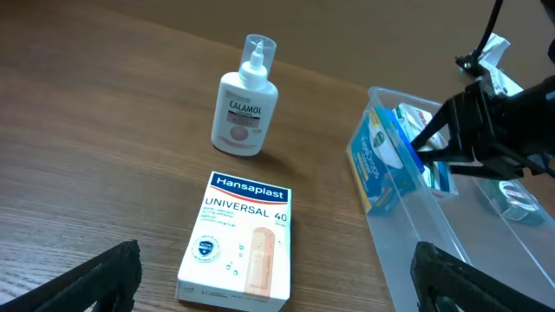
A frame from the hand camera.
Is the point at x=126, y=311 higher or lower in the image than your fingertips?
Lower
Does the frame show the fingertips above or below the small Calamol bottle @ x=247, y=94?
Below
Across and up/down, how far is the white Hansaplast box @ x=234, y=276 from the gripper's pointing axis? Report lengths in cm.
Left: 3.1 cm / down: 9.5 cm
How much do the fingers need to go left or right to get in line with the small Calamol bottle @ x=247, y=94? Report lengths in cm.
Left: 3.1 cm
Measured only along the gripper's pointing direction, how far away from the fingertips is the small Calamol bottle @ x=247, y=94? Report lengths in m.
0.215 m
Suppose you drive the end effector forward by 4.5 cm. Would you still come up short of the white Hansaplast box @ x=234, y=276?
Yes
